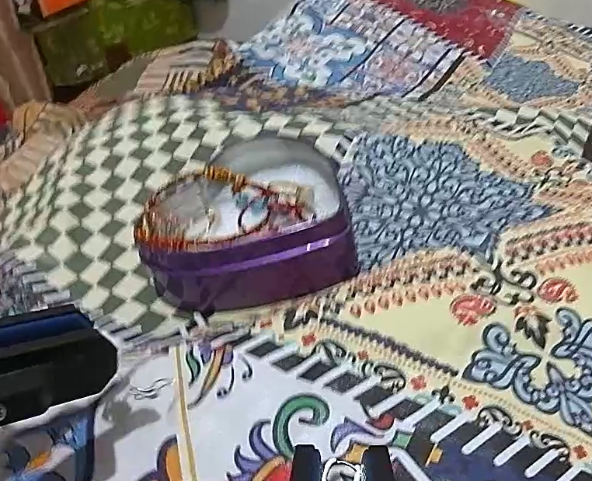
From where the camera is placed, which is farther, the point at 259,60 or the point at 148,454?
the point at 259,60

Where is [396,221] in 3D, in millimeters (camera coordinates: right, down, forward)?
(51, -11, 244)

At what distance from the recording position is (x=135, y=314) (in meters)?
0.22

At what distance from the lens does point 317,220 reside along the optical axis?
7.45 inches

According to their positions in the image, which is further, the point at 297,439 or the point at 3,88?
the point at 3,88

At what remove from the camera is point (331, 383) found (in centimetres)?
14.4

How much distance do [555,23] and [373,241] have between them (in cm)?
55.1

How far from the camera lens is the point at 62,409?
14.7 cm

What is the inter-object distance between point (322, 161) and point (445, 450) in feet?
0.49

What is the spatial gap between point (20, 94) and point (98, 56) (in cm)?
42.4

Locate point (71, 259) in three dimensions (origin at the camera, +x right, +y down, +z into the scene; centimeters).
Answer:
(-12.9, 0.6, 25.7)

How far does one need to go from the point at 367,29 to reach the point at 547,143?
0.32 m

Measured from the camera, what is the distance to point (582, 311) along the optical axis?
16.1 centimetres

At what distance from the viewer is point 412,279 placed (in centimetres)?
17.6

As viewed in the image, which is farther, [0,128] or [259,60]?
[0,128]

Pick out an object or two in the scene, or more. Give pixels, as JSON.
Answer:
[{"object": "small silver ring", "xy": [343, 479]}]

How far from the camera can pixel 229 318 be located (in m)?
0.20

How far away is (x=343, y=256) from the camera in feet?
0.65
